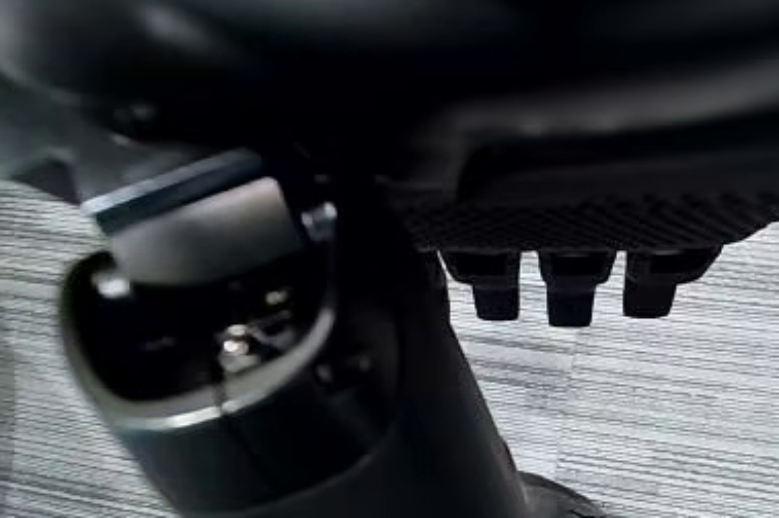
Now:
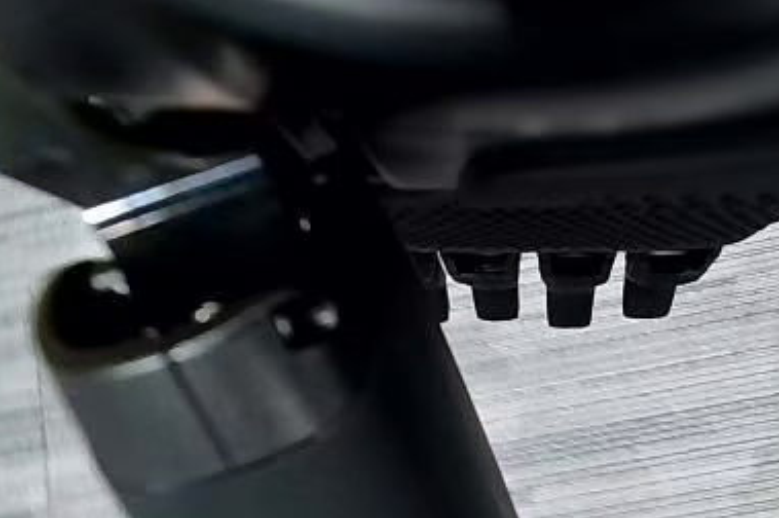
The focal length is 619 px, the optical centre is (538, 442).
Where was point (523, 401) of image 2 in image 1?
hidden
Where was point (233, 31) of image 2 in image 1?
on the gripper
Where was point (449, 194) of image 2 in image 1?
on the gripper
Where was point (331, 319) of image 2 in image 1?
on the gripper
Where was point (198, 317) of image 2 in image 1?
on the gripper
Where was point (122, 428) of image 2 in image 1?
on the gripper
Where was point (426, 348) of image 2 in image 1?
on the gripper
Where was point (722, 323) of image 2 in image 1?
out of view
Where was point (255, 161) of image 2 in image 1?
on the gripper
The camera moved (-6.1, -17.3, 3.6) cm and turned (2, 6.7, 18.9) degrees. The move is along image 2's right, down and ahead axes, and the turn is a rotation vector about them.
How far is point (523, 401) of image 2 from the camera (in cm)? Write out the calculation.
In image 1: hidden, so can't triangulate
Estimated depth ≈ 61.9 cm
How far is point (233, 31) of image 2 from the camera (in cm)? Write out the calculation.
In image 1: it moves with the camera, so can't triangulate
Estimated depth ≈ 4.3 cm
